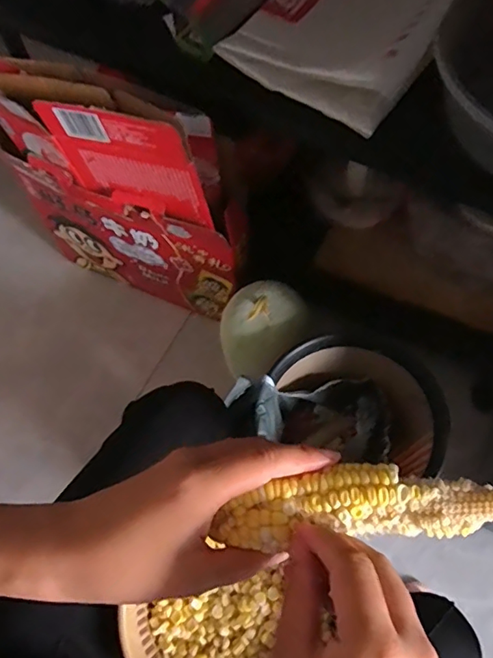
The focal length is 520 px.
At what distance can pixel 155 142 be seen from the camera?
0.649 meters

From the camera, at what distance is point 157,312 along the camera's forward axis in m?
1.066

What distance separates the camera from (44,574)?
0.805ft

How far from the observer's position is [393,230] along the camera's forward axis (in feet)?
3.144

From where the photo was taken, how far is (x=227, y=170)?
3.262ft

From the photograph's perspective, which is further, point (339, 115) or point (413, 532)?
point (339, 115)

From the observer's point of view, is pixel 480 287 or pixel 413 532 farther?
pixel 480 287

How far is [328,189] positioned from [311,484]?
788 mm

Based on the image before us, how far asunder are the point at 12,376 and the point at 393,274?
78.5 cm

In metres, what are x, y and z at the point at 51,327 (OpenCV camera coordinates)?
(-0.398, -0.002, 1.101)

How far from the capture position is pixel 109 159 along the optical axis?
0.717 metres

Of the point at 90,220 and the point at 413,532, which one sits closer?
the point at 413,532

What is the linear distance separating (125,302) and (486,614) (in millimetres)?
872

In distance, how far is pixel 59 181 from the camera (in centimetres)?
81.7

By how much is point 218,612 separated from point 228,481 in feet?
0.997

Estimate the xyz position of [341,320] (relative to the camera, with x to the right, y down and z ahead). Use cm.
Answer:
(19.3, -1.6, 103.0)

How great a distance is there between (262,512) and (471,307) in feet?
2.559

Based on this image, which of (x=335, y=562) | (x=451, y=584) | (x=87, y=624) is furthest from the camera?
(x=451, y=584)

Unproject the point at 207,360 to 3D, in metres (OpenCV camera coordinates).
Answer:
(-0.074, 0.063, 1.010)

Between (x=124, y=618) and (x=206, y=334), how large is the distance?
24.57 inches

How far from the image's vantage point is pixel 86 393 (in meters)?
1.048

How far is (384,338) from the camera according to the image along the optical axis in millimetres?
1010

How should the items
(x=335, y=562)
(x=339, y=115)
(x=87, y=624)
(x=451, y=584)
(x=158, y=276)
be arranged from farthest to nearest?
1. (x=158, y=276)
2. (x=451, y=584)
3. (x=339, y=115)
4. (x=87, y=624)
5. (x=335, y=562)
